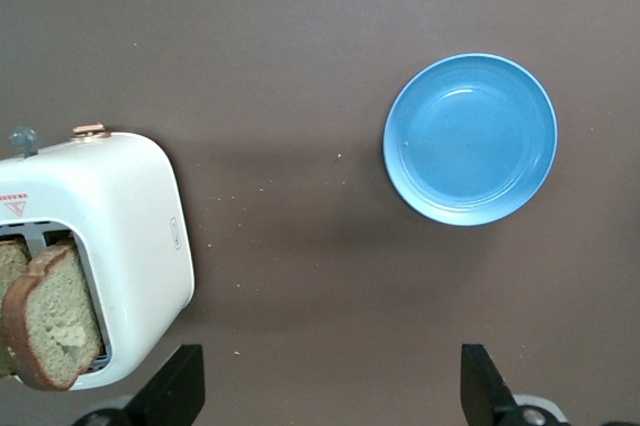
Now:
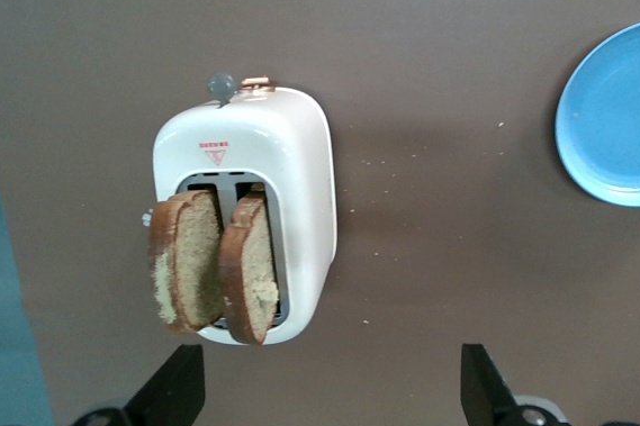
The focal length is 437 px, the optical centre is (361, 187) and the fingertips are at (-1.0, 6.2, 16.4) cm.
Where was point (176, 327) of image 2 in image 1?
out of view
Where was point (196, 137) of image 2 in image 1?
out of view
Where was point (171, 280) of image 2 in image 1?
out of view
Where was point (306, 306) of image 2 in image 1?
[131, 346]
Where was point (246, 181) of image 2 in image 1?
[54, 229]
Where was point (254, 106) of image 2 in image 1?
[58, 157]
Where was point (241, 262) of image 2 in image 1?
[25, 311]
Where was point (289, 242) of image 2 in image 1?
[102, 285]
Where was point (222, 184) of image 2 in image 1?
[29, 234]
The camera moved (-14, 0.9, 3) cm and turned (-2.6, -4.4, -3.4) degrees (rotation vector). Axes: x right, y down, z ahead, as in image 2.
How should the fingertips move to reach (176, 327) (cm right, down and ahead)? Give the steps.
Same point in image 1: out of view, so can't triangulate
Depth ≈ 30.5 cm
Right of the camera ≈ -13.0 cm
Down from the camera ≈ 9.9 cm
From the fingertips = (right, down, depth) - fingertips = (-13.0, 9.9, 30.5) - (-1.0, 6.2, 16.4) = (-12.0, 3.7, 14.1) cm
Between the fingers? no
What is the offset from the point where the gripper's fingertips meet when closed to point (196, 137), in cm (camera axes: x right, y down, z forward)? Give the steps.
Same point in image 1: out of view, so can't triangulate
Depth ≈ 34.4 cm
Right of the camera = (x - centre x) * depth / focal length = (196 - 361) * 34.4 / 437 = -13.0 cm
Down from the camera = (y - centre y) * depth / focal length = (137 - 187) * 34.4 / 437 = -3.9 cm
From the fingertips = (right, down, depth) - fingertips = (-13.0, -3.9, 34.4) - (-1.0, 6.2, 16.4) = (-12.0, -10.1, 18.0) cm
Between the fingers? no
